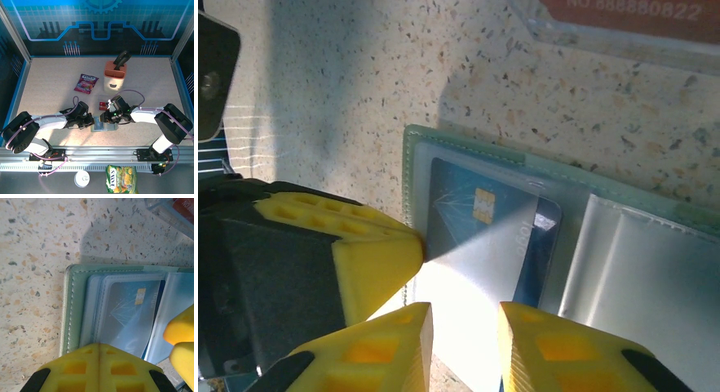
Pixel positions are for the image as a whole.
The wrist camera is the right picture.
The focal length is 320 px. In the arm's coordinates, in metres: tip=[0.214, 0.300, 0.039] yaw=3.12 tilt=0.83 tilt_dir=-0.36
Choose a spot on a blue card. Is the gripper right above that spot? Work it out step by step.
Blue card: pixel (479, 216)
Spot straight below the gripper: (508, 293)
Offset right in the picture ≈ -0.012 m
Offset up in the picture ≈ 0.024 m
Picture right, in the arm's axes = (cos(yaw), sin(yaw)) = (cos(3.12), sin(3.12)) = (-1.000, 0.022)
Picture up, in the arm's axes = (-sin(yaw), cos(yaw)) = (-0.022, -1.000)
Move = offset right · picture right + offset up · picture up = -0.012 · (-1.000, 0.022) + 0.024 · (-0.022, -1.000) = (0.011, -0.024) m
New position = tip + move = (0.214, 0.300) + (0.011, -0.024) = (0.225, 0.276) m
Length of the move = √(0.011² + (-0.024)²) = 0.026 m
Lined up (within 0.02 m)? 0.026 ≥ 0.02, so no
